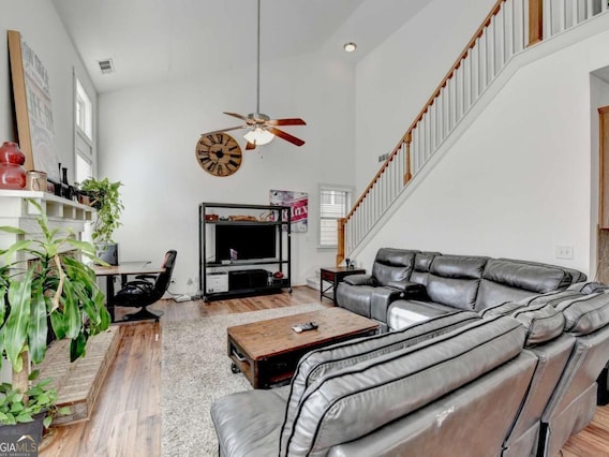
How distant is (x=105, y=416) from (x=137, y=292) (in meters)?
2.04

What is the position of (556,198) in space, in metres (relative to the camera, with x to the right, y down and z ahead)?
(2.40, -0.28, 2.81)

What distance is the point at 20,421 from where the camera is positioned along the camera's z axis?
5.58 ft

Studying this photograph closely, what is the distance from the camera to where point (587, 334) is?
1369 mm

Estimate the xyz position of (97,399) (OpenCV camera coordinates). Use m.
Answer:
(-1.55, 1.28, 2.33)

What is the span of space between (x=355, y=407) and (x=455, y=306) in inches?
125

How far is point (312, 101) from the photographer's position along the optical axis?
6.70 m

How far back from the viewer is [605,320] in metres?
1.44

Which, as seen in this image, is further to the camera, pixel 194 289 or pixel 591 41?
pixel 194 289

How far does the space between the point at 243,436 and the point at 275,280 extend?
4624mm

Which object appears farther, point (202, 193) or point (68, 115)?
point (202, 193)

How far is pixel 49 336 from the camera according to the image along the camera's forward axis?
2.96 m

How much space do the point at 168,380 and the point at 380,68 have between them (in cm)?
678

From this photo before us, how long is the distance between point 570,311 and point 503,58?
3.47 meters

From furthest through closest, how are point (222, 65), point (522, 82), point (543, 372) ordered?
point (222, 65) > point (522, 82) > point (543, 372)

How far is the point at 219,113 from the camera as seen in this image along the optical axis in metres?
5.74

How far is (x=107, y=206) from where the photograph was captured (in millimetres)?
3988

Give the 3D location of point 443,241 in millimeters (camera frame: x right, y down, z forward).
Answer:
(1854, 179, 3992)

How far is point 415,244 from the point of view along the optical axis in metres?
4.38

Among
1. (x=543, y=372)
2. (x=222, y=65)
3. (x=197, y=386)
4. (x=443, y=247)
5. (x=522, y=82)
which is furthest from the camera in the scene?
(x=222, y=65)

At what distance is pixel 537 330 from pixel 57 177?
13.0 feet

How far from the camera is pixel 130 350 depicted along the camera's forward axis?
322cm

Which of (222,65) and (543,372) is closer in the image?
(543,372)
